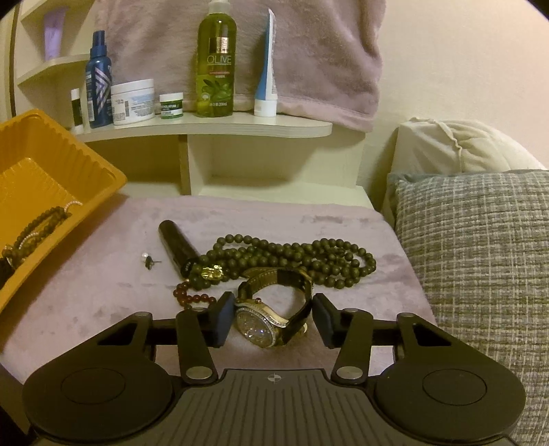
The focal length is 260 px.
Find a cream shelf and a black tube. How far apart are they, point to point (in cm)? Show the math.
Cream shelf: pixel (240, 127), depth: about 25.5 cm
Black tube: pixel (177, 247), depth: about 20.0 cm
Difference across the image: about 13.2 cm
Depth difference = 25.5 - 20.0 = 5.5 cm
Distance = sqrt(difference across the image^2 + depth difference^2) = sqrt(13.2^2 + 5.5^2) = 14.3 cm
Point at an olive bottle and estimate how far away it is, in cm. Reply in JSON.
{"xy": [216, 62], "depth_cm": 24.1}
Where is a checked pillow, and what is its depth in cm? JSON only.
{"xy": [474, 247], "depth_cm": 16.3}
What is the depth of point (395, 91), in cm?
30.9
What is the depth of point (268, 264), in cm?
20.6
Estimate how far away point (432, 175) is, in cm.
26.3
